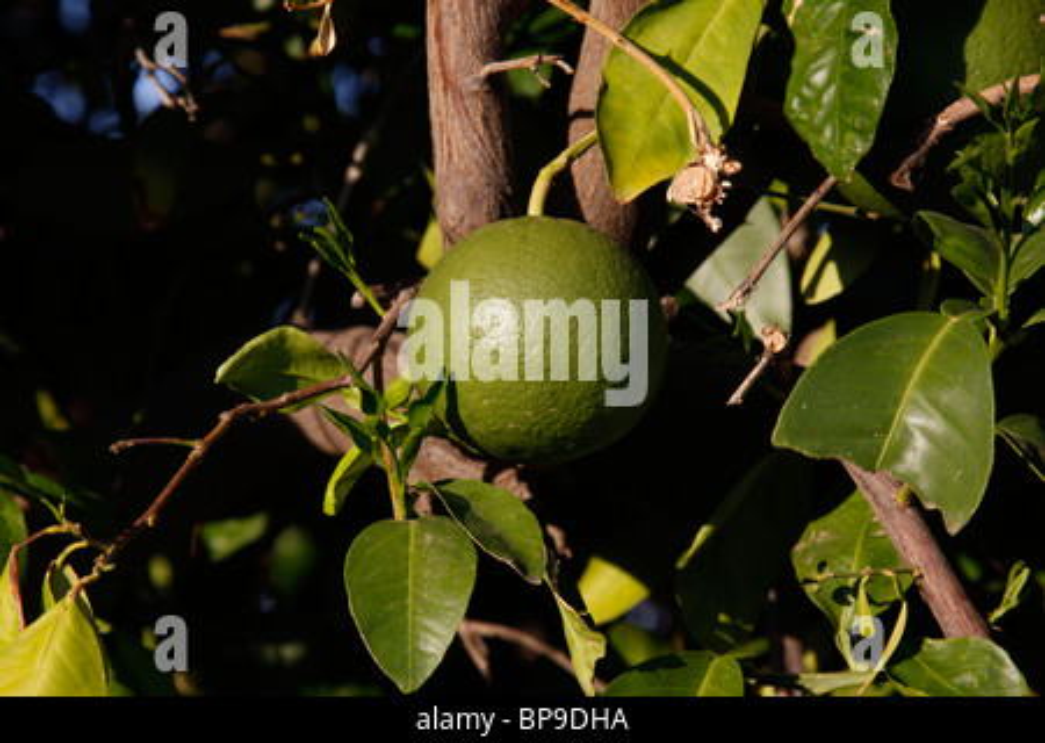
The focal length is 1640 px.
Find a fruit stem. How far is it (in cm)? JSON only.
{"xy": [556, 170], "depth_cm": 64.8}
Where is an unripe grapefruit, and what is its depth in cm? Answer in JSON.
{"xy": [539, 340], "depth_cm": 58.7}
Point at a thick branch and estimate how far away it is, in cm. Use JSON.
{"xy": [920, 553], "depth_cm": 62.7}
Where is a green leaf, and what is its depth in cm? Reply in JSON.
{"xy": [902, 407], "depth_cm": 57.3}
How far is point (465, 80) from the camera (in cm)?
64.5
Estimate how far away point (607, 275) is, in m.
0.599
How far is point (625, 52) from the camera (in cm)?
61.1
